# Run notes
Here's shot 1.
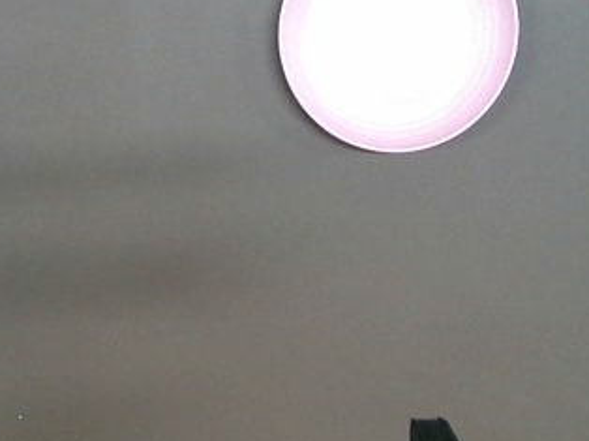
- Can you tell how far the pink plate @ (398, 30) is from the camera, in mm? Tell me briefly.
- It's about 608 millimetres away.
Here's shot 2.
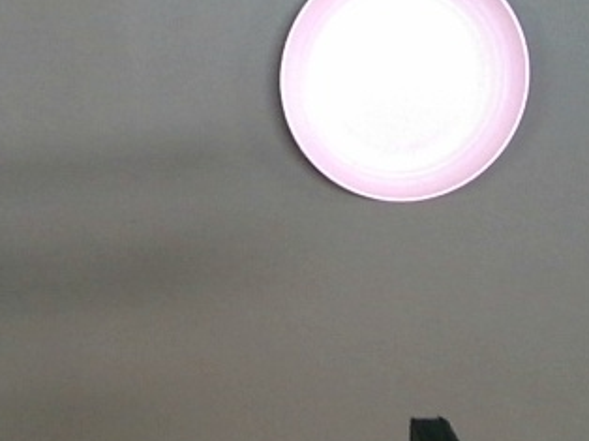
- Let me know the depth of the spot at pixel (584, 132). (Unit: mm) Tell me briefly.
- 616 millimetres.
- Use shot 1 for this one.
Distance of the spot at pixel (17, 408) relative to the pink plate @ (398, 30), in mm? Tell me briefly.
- 496 millimetres
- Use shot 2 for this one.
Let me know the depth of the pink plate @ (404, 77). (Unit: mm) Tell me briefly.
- Somewhere near 590 millimetres.
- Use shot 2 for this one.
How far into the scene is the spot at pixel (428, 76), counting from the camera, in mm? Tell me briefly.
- Maybe 591 millimetres.
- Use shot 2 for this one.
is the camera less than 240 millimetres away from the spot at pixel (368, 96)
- No
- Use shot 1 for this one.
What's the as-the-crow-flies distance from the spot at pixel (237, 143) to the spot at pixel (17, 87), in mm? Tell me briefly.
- approx 199 millimetres
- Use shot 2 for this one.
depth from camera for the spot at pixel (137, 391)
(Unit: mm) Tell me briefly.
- 656 millimetres, roughly.
